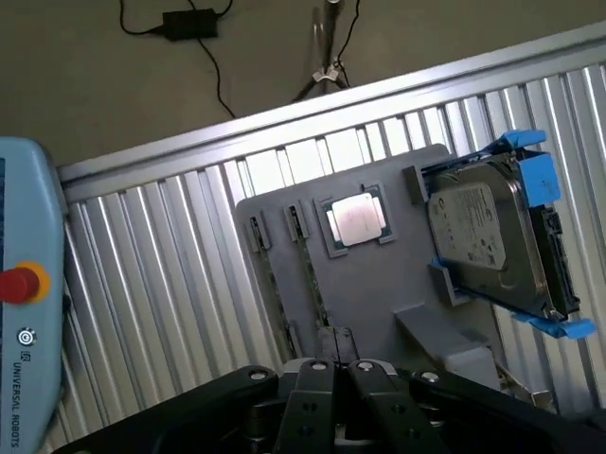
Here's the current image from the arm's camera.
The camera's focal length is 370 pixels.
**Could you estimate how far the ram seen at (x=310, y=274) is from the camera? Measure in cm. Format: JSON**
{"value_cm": 35}

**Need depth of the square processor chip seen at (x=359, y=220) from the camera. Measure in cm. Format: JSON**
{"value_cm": 34}

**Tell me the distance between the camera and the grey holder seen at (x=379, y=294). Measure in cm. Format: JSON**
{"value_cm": 35}

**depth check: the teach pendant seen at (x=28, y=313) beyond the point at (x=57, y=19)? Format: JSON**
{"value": false}

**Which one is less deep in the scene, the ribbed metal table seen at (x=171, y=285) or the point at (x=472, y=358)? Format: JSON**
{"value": "point at (x=472, y=358)"}

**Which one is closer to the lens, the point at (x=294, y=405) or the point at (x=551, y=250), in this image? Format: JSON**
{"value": "point at (x=294, y=405)"}

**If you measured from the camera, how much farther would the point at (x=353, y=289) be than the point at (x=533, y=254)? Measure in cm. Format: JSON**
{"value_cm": 15}

